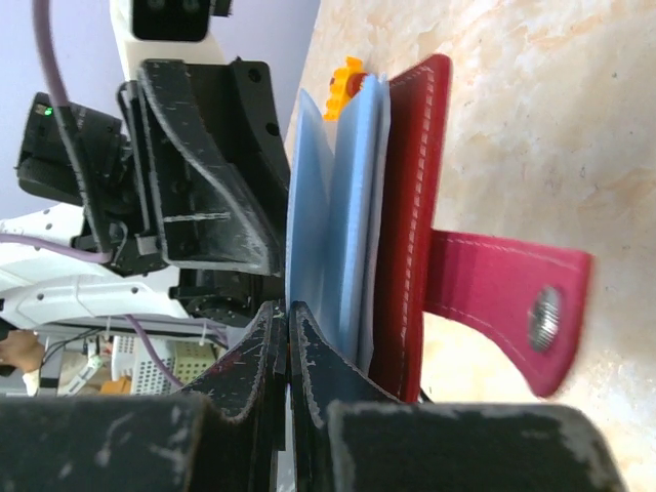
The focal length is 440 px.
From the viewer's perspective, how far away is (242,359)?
0.299 feet

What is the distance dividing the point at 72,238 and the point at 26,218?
0.201ft

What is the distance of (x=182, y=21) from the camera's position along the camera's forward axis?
8.72 inches

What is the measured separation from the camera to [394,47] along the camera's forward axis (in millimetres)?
436

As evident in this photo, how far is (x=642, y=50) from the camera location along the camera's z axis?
222 mm

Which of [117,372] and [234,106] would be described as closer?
[234,106]

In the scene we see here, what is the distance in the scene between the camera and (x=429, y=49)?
382 mm

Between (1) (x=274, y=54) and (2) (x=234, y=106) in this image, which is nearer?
(2) (x=234, y=106)

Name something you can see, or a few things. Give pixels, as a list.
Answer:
- red cover (405, 195)

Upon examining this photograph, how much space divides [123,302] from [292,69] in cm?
47.0

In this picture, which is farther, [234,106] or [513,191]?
[513,191]

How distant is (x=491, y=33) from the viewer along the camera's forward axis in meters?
0.32

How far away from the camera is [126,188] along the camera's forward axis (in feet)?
0.96

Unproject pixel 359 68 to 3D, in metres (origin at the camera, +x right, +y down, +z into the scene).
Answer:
(0.032, -0.187, 0.469)

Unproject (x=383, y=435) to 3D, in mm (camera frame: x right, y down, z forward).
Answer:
(4, 13, 32)

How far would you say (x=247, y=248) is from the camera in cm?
18.0

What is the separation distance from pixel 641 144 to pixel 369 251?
0.16 m

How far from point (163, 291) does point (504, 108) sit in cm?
35.1
